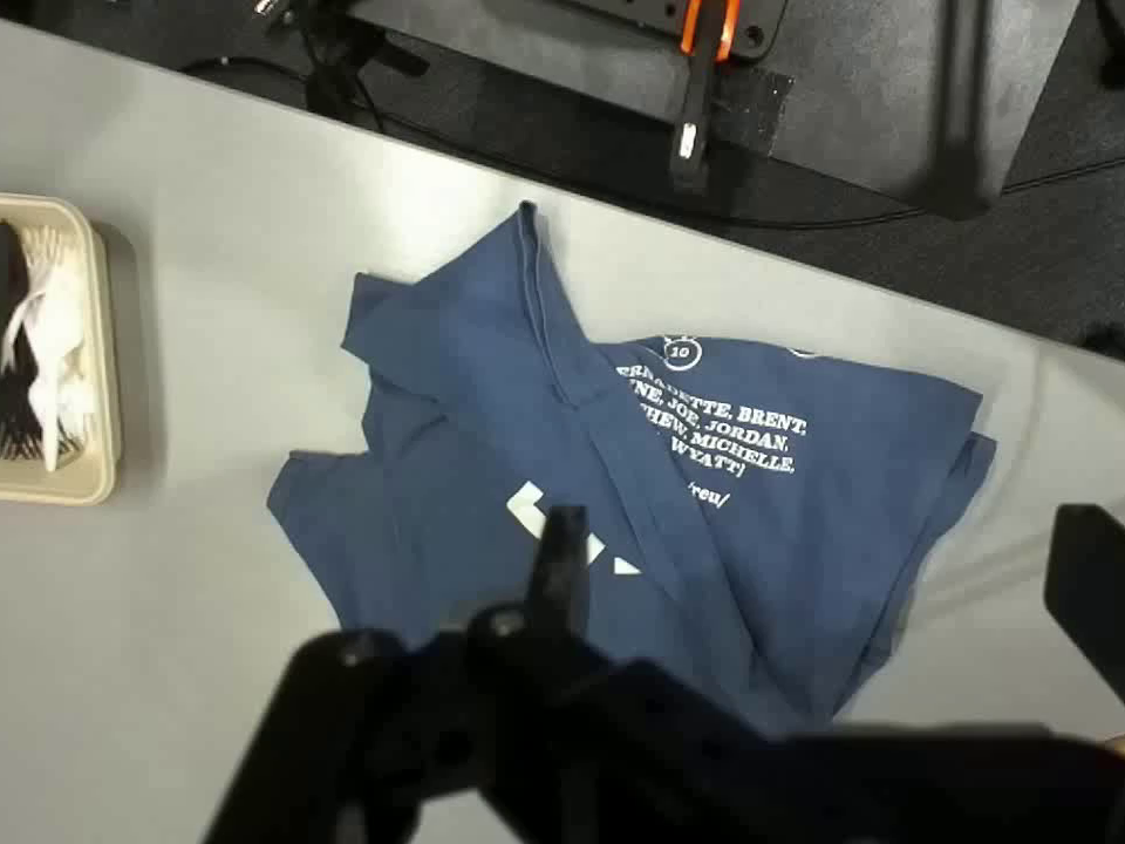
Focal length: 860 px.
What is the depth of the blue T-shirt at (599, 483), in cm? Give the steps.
True size ≈ 41.5 cm
Edge pixels: (371, 387), (898, 609)
Apparent size = √((898 - 371)² + (609 - 387)²) = 572 px
Distance from the camera = focal length × true size / apparent size = 860 × 41.5 / 572 = 62.4 cm
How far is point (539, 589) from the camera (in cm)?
12.7
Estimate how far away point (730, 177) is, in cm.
128.2
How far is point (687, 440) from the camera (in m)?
0.606
